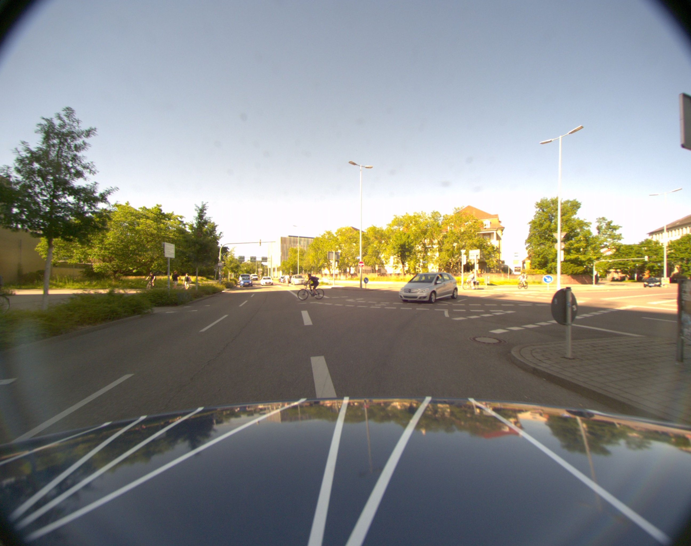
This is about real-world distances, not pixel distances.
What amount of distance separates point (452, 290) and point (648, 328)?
7486 mm

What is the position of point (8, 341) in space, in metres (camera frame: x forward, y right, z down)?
(5.09, -7.11, 1.37)

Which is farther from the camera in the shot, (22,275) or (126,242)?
(22,275)

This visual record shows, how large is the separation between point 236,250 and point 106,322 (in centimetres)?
3271

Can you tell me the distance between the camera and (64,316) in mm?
7189

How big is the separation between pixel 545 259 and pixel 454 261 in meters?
31.0

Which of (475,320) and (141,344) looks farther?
(475,320)

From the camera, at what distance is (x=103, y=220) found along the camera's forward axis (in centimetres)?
712

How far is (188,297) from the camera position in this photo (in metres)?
14.0

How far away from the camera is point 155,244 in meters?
27.6

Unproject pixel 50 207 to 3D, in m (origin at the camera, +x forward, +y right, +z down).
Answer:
(6.65, -8.13, -1.88)

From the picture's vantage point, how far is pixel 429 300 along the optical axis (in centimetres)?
1248

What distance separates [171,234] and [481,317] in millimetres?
27366

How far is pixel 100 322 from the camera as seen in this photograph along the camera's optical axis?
7.65 metres

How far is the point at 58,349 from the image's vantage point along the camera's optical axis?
5.78 metres

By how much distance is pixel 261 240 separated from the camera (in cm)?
2886

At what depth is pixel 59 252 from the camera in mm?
19713

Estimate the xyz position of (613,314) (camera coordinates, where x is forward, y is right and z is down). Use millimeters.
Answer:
(9071, 9946, 1448)

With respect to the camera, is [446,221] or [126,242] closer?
[126,242]

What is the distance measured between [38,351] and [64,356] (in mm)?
772

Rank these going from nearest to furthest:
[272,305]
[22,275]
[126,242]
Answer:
1. [272,305]
2. [126,242]
3. [22,275]

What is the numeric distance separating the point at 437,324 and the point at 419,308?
3.57 meters

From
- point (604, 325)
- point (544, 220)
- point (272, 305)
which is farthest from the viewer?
point (544, 220)
